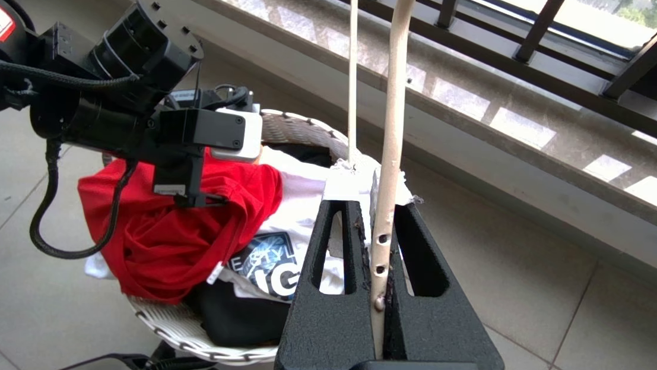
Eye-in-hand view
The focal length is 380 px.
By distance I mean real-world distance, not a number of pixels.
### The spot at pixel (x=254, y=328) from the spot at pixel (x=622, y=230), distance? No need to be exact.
Approximately 598 mm.

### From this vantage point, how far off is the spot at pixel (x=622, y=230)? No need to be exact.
Approximately 620 mm.

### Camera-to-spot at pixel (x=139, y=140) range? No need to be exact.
Approximately 306 mm.

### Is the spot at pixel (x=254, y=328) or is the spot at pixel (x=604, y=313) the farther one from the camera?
The spot at pixel (x=604, y=313).

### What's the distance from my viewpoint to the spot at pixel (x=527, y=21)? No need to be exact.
Approximately 575 mm.

